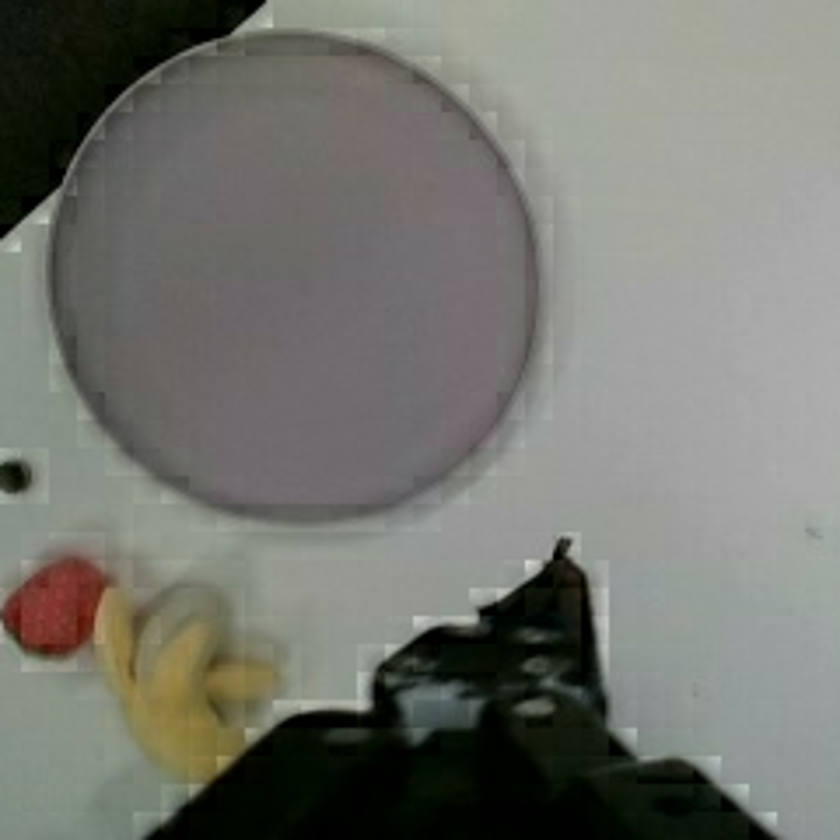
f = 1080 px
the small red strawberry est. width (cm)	5
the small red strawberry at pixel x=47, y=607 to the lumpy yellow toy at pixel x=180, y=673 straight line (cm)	8
